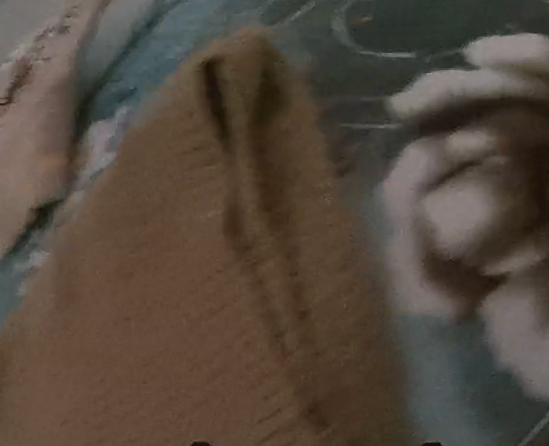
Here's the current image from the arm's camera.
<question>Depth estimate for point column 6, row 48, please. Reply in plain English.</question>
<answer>Point column 6, row 48 has a depth from the camera of 0.863 meters.</answer>
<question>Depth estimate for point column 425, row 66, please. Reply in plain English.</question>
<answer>Point column 425, row 66 has a depth from the camera of 0.201 meters.</answer>
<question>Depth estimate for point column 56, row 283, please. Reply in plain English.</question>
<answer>Point column 56, row 283 has a depth from the camera of 0.295 meters.</answer>
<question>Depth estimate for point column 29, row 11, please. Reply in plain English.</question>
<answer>Point column 29, row 11 has a depth from the camera of 0.827 meters.</answer>
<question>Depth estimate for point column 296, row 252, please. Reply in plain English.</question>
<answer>Point column 296, row 252 has a depth from the camera of 0.202 meters.</answer>
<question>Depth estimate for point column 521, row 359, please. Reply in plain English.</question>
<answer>Point column 521, row 359 has a depth from the camera of 0.133 meters.</answer>
